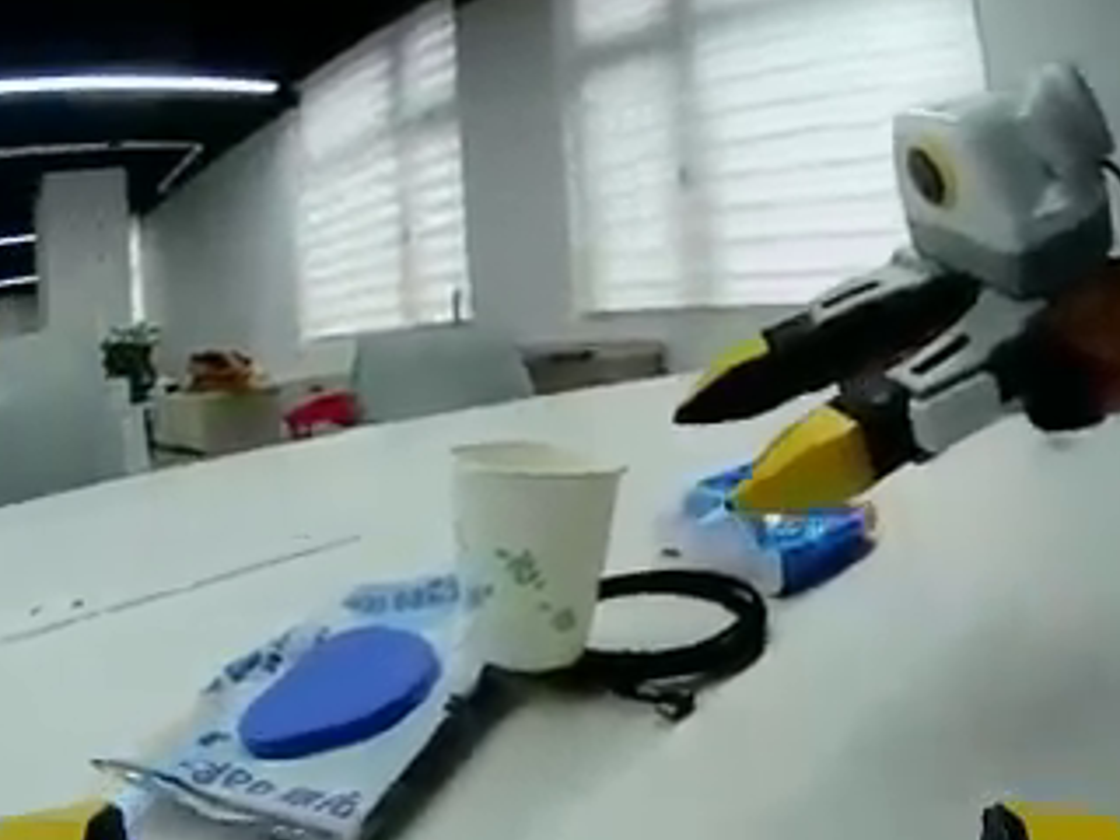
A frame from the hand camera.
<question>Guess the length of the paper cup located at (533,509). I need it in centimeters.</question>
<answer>around 9.7 centimeters</answer>
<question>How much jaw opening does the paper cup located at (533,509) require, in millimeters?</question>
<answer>It's about 56 millimeters across.</answer>
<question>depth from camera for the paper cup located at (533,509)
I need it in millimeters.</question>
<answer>It's about 271 millimeters away.</answer>
